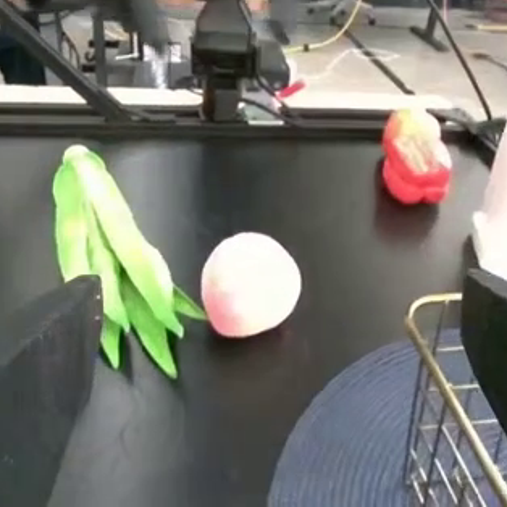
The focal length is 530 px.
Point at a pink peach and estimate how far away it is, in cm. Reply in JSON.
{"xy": [251, 284], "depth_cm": 38.2}
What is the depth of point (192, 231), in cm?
52.5
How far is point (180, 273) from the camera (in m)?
0.470
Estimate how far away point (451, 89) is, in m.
3.311
